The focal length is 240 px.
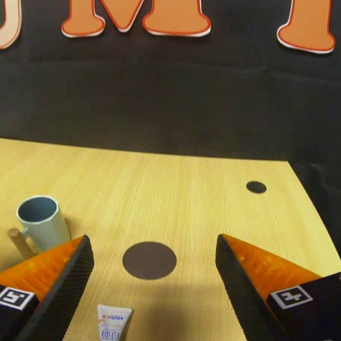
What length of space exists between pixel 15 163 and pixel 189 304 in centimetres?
67.0

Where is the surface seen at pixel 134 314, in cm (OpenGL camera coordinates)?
(-4.7, -25.8, -30.4)

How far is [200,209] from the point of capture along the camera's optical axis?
53.3 cm

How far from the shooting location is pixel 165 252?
0.426m

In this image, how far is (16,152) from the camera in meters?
0.709

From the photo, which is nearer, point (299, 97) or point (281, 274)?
point (281, 274)

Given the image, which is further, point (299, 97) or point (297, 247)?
point (299, 97)

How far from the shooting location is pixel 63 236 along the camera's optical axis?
1.209ft

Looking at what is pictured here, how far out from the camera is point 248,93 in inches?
22.33

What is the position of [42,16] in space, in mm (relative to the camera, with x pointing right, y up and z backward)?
(-347, 467, -450)

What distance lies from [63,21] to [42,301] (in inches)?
26.58

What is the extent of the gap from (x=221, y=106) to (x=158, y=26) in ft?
0.945

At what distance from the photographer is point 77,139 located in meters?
0.740

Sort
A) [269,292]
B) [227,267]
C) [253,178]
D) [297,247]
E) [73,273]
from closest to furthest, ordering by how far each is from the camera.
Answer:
[269,292] → [73,273] → [227,267] → [297,247] → [253,178]

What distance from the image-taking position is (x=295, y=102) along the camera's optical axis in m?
0.562

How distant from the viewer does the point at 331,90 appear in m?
0.511

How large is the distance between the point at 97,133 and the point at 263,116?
1.645 ft
